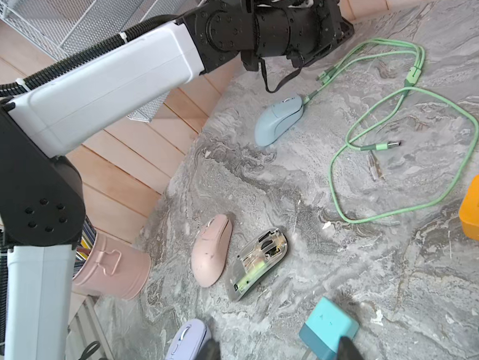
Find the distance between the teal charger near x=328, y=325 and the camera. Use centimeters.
27.3 cm
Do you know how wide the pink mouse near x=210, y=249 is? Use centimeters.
5.5 cm
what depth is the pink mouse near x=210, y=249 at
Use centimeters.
43.1 cm
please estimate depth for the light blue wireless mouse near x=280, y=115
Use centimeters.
49.5 cm
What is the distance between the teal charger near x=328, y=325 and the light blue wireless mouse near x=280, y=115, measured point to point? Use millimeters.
333 mm
